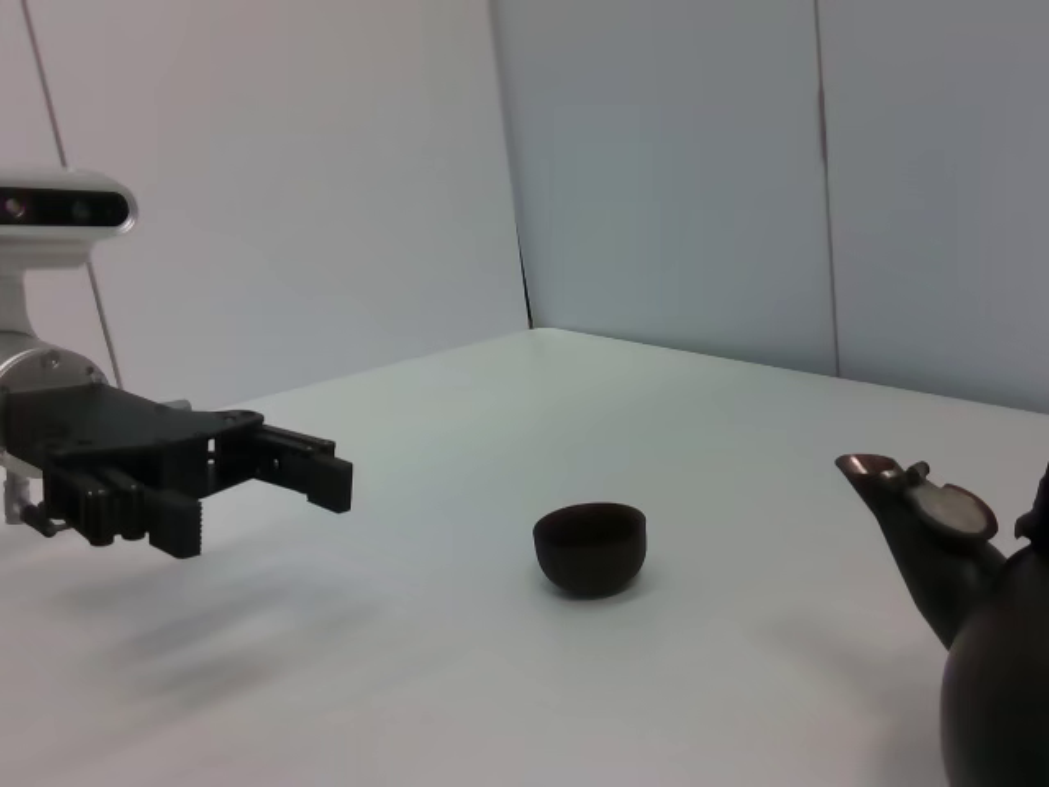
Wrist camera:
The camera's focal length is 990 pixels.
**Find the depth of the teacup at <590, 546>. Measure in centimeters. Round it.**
46 centimeters.

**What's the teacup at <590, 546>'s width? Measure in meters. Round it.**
0.05 meters.

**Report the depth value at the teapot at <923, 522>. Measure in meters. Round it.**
0.28 meters.

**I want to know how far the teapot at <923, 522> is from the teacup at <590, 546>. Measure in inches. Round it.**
8 inches.

